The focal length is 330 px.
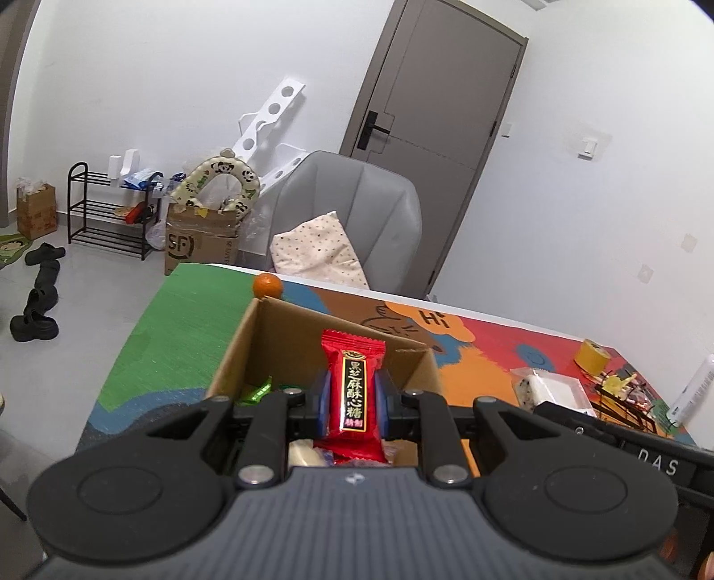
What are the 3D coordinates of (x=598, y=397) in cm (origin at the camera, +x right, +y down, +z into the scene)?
(47.2, 19.1, 49.8)

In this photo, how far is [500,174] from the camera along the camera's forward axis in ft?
5.501

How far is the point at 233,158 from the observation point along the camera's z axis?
1.330 metres

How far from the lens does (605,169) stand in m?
0.958

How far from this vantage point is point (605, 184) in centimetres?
95.9

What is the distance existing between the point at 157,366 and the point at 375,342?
239mm

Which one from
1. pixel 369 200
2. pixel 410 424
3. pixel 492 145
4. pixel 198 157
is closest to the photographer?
pixel 410 424

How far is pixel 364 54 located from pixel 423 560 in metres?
1.977

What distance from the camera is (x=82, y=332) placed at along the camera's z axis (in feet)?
3.499

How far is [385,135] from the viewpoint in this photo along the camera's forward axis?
1.720 meters

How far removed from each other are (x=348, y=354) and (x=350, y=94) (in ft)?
5.975

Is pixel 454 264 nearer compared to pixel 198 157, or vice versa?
pixel 198 157

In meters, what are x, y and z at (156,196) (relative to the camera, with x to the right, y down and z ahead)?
(-1.013, -0.526, 1.435)

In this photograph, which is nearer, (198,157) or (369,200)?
(369,200)

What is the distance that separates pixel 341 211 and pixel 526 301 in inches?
35.62

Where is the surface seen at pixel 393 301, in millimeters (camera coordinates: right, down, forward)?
(67, 5, 572)

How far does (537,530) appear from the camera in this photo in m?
0.040

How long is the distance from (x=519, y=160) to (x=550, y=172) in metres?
0.287

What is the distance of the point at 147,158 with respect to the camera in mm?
1541

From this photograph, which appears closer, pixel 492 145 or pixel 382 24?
pixel 382 24

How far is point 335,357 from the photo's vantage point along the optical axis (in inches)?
6.10

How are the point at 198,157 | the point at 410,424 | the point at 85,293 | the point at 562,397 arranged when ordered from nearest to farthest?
the point at 410,424, the point at 562,397, the point at 85,293, the point at 198,157

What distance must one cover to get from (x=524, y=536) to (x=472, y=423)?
2.20 inches
